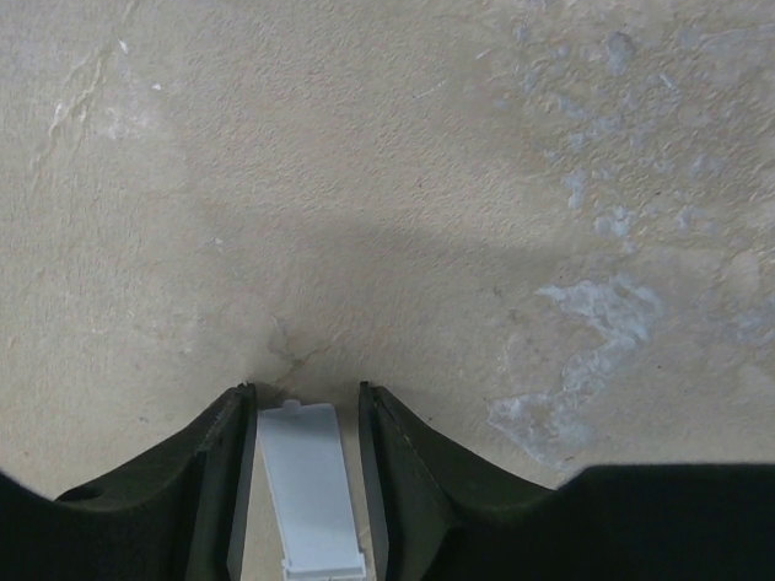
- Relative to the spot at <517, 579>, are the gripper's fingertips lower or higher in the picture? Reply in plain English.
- In the picture, the gripper's fingertips appear higher than the spot at <517, 579>.
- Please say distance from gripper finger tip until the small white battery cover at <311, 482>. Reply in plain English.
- Straight-line range from the fingertips to the small white battery cover at <311, 482>: 3.6 cm.
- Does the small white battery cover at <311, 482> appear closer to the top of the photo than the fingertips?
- No.
